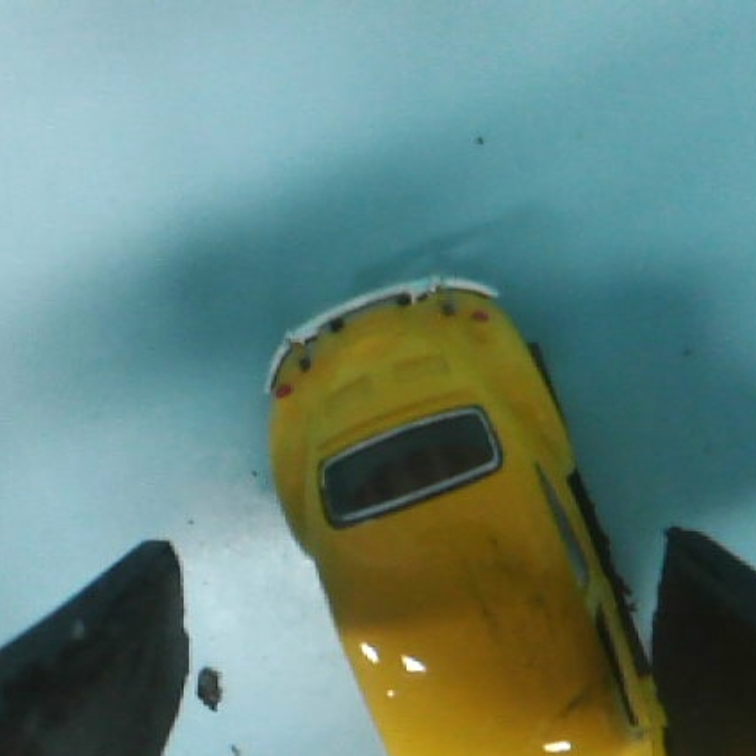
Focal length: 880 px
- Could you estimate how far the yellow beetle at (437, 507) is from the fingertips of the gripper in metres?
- ~0.019 meters.
